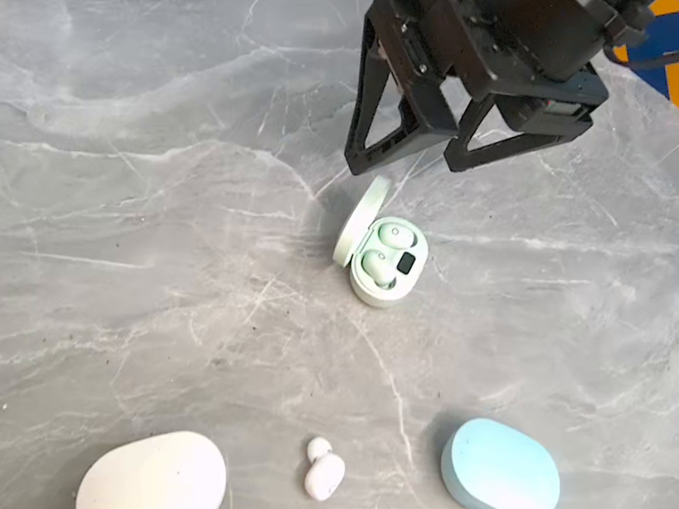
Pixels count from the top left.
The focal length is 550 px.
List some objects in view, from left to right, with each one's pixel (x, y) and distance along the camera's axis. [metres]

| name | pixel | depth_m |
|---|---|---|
| white earbud | [325, 473] | 0.267 |
| white earbud | [377, 264] | 0.323 |

